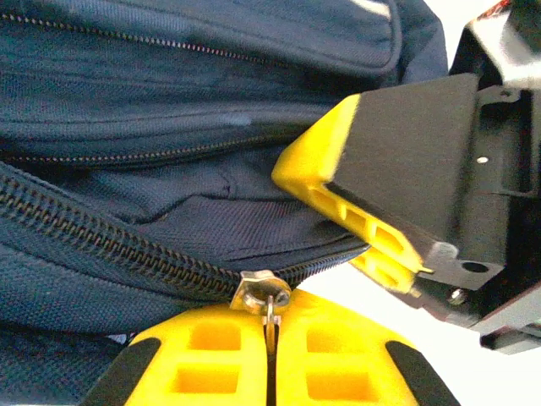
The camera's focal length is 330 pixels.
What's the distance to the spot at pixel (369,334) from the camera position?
Depth: 6.6cm.

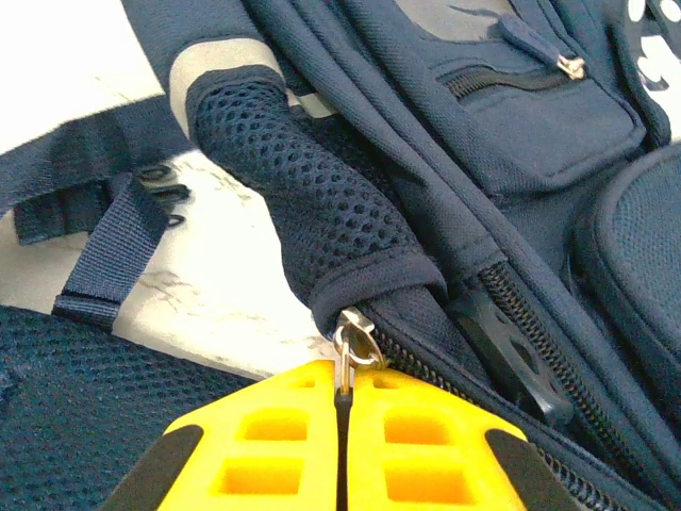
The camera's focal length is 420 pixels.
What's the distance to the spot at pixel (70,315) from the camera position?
Depth: 11.3cm.

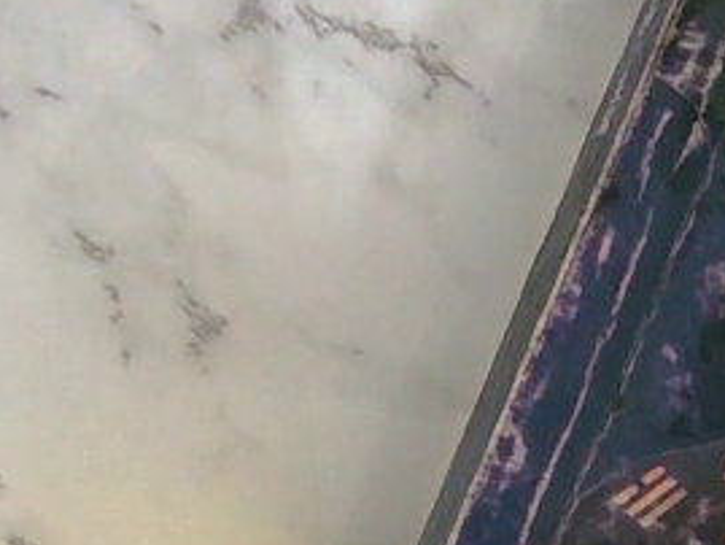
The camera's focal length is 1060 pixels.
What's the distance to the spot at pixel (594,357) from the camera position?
Depth: 8.5cm.

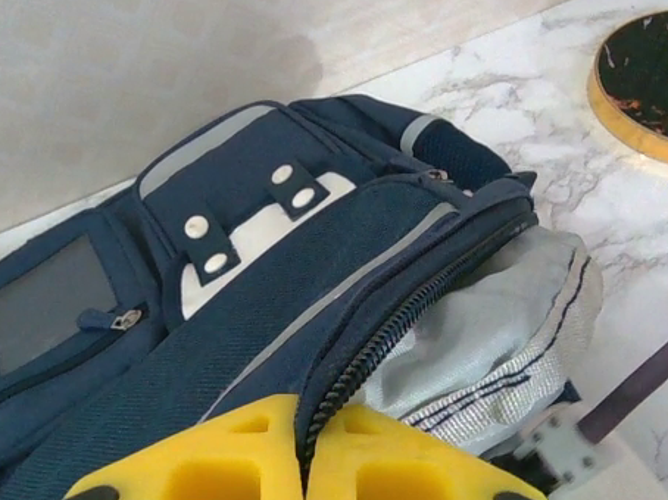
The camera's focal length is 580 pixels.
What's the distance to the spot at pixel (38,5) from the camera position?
Depth: 34.3cm.

